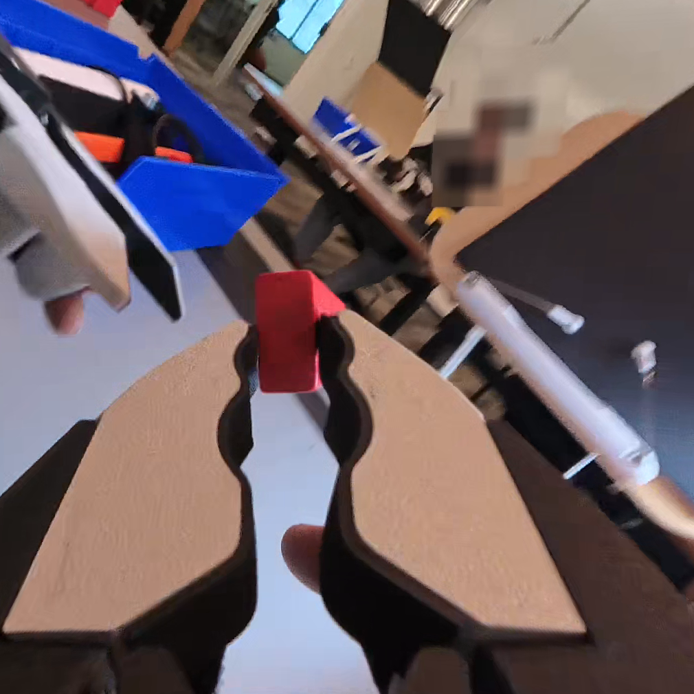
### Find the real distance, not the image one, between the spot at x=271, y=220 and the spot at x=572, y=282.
1.69 m

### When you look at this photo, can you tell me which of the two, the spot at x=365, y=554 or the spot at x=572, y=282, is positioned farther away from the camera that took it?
The spot at x=572, y=282

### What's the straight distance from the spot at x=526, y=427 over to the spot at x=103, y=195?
1.62 m

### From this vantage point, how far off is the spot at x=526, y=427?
1.69 m

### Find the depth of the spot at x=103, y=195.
0.21 m

